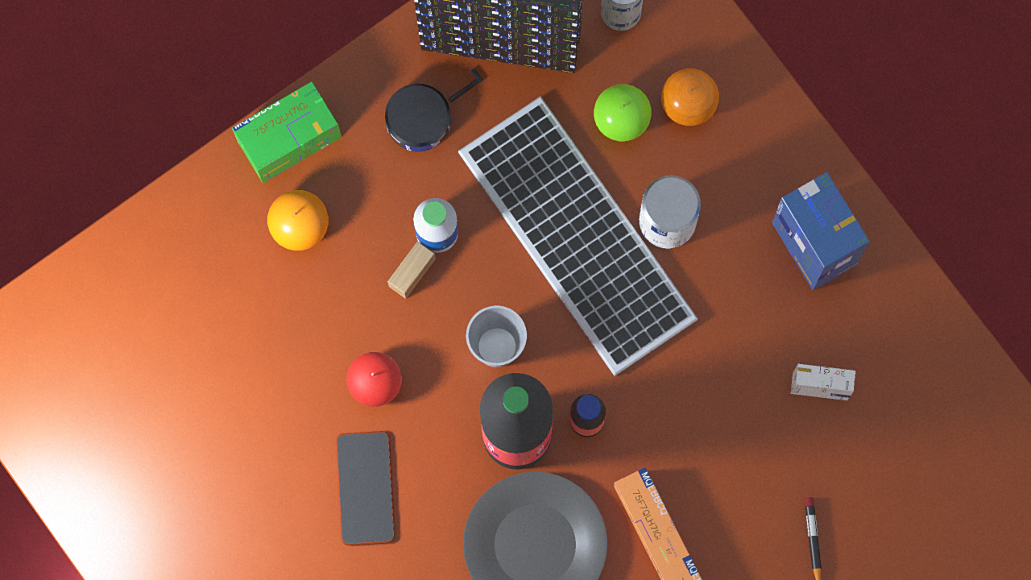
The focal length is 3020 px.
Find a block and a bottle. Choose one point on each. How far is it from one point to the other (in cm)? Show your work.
Block: at (411, 270), depth ≈ 387.2 cm
Bottle: at (436, 225), depth ≈ 380.6 cm
Offset in the image plane ≈ 6.5 cm
Depth offset = 387.2 - 380.6 = 6.6 cm
Total distance = sqrt(offset in the image plane^2 + depth offset^2) = sqrt(6.5^2 + 6.6^2) = 9.3 cm
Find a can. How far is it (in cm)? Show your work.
Location: (669, 211)
Edge pixels: (641, 206), (698, 217)
Apparent span = sqrt((698 - 641)^2 + (217 - 206)^2) = 58 px
Actual span ≈ 7.3 cm
Depth = focal length * actual span / apparent span = 3020 * 7.3 / 58 = 380.1 cm
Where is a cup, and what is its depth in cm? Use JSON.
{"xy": [496, 336], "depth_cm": 389.1}
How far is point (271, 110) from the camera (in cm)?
387.4
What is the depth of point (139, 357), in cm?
389.2
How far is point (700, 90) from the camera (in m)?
3.884
